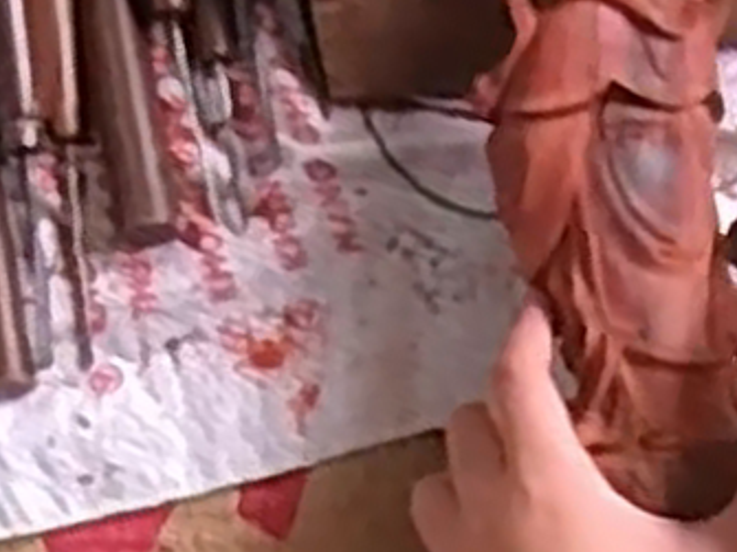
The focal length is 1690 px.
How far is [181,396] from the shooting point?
587mm

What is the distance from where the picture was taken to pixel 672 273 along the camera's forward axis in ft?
1.639

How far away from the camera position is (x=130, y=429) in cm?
58.5

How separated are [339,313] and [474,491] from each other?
11.3 centimetres

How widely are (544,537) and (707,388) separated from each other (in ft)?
0.273

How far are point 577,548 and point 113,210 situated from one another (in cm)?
22.5

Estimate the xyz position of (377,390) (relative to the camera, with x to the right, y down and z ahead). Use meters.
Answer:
(0.003, 0.039, 0.574)

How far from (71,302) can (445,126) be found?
141mm

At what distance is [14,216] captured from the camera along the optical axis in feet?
1.965

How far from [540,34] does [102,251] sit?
183 millimetres

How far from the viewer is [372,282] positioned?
58.1 centimetres

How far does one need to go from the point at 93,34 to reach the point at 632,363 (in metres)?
0.233

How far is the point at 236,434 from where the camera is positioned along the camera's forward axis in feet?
1.908

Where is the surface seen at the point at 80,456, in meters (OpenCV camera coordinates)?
(-0.095, 0.060, 0.583)

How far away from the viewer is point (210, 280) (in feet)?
1.936

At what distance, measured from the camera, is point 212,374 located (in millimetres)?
587

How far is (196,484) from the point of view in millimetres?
578

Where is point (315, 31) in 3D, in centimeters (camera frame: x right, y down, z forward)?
(-1.8, -8.3, 57.8)
